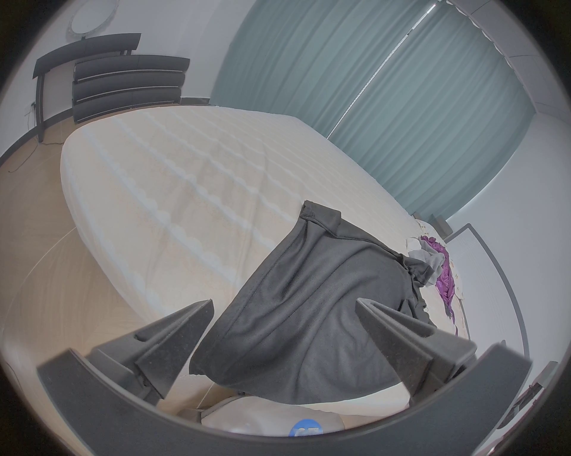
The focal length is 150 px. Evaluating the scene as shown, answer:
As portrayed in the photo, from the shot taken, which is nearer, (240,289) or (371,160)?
(240,289)

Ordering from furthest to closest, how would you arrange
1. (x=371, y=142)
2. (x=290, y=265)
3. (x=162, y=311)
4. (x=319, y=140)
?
(x=371, y=142), (x=319, y=140), (x=290, y=265), (x=162, y=311)

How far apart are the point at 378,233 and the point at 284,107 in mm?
1644

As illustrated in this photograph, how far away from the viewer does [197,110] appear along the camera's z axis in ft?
1.272

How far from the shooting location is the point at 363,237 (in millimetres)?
376

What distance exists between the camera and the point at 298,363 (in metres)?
0.140

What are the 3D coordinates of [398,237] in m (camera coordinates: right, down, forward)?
(0.498, 0.039, 0.583)

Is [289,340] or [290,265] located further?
[290,265]

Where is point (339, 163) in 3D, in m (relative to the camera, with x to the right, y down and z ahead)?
(0.301, -0.362, 0.792)

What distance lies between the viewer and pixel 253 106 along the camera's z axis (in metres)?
1.498

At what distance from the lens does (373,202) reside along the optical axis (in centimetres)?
66.7

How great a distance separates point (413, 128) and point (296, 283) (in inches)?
70.19

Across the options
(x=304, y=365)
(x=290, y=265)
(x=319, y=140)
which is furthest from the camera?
(x=319, y=140)

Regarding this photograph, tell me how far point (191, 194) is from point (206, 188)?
2.8 centimetres

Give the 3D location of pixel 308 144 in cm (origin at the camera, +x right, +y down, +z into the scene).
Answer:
(11.5, -41.5, 70.5)

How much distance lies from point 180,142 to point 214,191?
162mm

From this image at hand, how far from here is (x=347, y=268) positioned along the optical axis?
0.274m

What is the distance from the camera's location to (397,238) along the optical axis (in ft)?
1.870

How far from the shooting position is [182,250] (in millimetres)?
159

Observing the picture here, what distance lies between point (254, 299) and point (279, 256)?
72 mm

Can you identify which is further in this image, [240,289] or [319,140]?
[319,140]

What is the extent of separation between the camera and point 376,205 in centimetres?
67.3

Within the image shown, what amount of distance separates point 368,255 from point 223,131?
0.508 metres
